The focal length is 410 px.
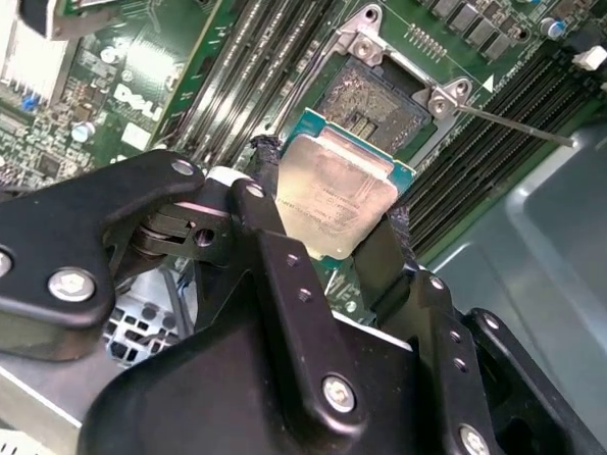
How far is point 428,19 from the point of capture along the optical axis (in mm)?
179

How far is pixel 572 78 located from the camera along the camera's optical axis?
188 mm

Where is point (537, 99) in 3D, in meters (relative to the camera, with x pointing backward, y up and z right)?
(-0.194, 0.061, 0.111)

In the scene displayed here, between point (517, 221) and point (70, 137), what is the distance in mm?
243

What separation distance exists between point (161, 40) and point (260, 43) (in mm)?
47

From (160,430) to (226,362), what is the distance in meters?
0.016

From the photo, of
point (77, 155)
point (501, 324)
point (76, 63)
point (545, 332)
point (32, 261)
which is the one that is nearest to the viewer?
point (32, 261)

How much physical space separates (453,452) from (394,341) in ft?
0.102

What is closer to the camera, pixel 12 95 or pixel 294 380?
pixel 294 380

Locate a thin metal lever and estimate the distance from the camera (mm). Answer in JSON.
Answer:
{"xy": [520, 127], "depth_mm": 155}

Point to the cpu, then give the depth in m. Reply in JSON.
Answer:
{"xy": [335, 197], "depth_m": 0.145}

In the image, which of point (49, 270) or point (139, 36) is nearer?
point (49, 270)

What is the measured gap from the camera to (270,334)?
0.235ft

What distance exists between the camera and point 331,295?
0.894ft

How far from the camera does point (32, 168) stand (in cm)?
22.5

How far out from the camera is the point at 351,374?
2.63 inches

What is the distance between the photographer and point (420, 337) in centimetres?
9.6

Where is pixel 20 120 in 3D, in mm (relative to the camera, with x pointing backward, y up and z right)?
(-210, 57, -151)

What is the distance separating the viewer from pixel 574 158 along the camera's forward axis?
20.5cm
